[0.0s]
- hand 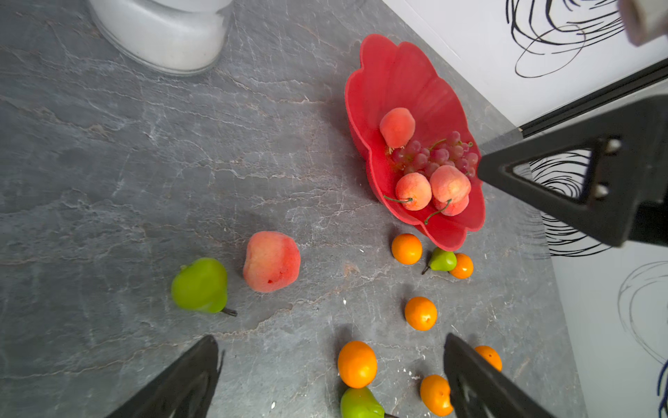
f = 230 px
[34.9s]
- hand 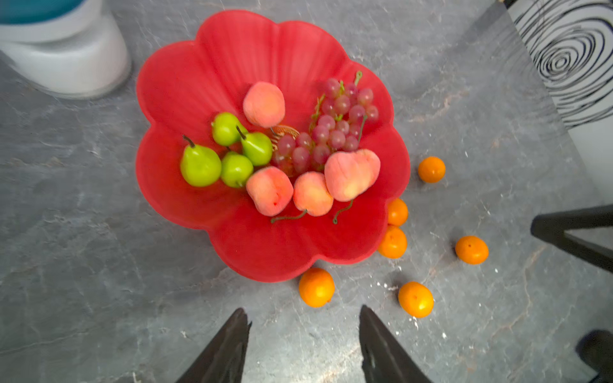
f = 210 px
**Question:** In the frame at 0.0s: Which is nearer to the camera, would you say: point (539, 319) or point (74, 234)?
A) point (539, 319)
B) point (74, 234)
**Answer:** B

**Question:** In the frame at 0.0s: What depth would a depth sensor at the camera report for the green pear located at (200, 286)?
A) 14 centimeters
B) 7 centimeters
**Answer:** A

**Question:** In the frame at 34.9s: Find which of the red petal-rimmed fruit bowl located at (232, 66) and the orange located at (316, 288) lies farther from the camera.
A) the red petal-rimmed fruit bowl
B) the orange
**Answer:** A

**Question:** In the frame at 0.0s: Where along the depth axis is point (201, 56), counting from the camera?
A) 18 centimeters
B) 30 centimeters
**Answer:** A

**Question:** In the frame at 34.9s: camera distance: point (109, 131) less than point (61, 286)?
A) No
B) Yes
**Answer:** A

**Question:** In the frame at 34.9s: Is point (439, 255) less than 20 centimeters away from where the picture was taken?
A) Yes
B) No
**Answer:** B

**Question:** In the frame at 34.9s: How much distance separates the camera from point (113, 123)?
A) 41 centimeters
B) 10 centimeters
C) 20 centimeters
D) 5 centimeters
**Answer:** C

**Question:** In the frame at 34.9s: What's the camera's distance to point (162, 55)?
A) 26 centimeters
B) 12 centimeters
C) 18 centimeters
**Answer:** C

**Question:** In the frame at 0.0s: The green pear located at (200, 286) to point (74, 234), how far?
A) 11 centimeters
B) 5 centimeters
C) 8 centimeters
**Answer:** C

